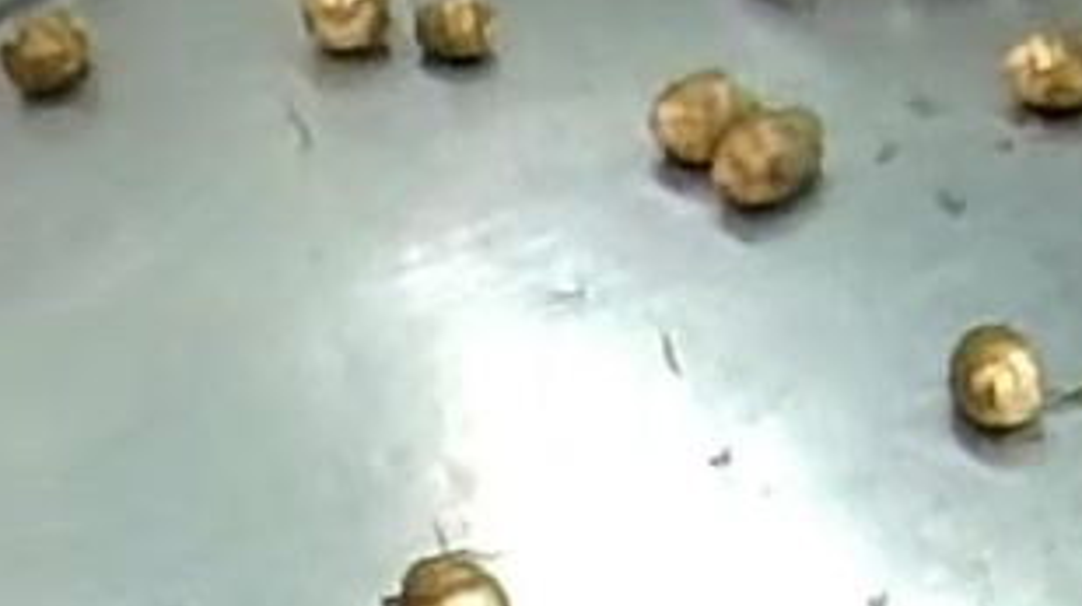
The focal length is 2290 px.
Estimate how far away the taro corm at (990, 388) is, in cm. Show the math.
Edge pixels: (995, 322), (995, 439)
Physical span ≈ 4.3 cm
Span in pixels = 439 − 322 = 117 px
Distance from the camera = focal length × physical span / span in pixels = 2290 × 4.3 / 117 = 84.2 cm
